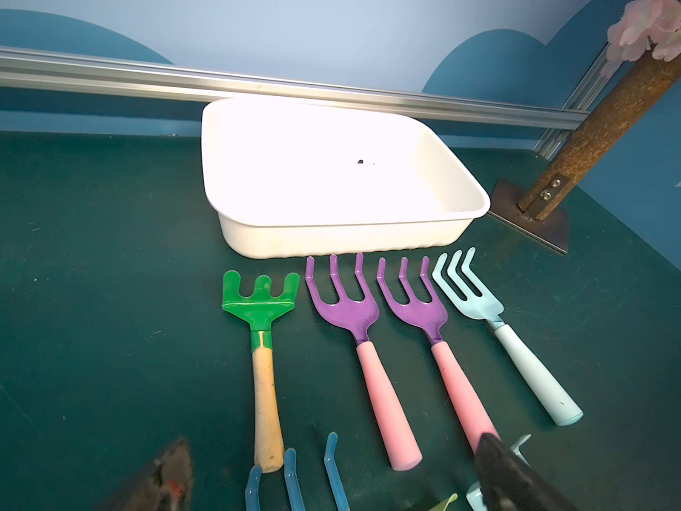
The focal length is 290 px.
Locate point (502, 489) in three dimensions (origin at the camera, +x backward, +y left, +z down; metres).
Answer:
(-0.075, -0.044, 0.059)

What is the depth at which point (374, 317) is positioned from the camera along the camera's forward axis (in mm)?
292

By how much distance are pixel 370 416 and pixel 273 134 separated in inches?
14.44

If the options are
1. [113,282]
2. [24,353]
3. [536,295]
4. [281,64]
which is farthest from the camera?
[281,64]

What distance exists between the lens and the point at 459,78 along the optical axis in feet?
1.79

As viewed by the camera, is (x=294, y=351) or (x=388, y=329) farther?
(x=388, y=329)

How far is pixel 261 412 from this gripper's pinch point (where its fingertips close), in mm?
140

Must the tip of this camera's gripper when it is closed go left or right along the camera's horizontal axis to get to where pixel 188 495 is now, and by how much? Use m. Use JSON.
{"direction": "left", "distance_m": 0.046}

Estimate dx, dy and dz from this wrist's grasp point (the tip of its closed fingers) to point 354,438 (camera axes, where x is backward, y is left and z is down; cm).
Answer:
(-13.3, -1.3, 8.5)

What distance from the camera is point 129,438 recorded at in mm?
194

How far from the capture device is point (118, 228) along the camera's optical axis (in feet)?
0.98

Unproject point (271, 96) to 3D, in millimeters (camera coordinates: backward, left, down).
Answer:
(-409, 98, -209)

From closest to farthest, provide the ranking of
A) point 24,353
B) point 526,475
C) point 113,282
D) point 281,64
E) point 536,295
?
point 526,475
point 24,353
point 113,282
point 536,295
point 281,64

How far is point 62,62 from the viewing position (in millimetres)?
333

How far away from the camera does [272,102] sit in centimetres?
40.6

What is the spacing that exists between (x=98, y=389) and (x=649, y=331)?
61.5 centimetres

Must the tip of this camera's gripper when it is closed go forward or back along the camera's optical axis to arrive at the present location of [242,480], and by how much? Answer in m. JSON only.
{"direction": "forward", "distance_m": 0.101}

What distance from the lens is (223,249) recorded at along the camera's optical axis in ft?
1.02

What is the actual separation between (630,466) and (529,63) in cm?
61.3

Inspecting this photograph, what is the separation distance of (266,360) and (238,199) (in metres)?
0.20

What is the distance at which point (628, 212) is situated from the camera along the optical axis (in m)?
0.58

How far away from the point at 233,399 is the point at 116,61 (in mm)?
408

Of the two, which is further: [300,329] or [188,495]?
[300,329]

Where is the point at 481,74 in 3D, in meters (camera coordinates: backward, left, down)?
(-0.555, -0.264, -0.317)

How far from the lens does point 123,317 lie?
0.799 feet

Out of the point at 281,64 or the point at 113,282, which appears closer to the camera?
the point at 113,282

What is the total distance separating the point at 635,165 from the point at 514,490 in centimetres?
76.6
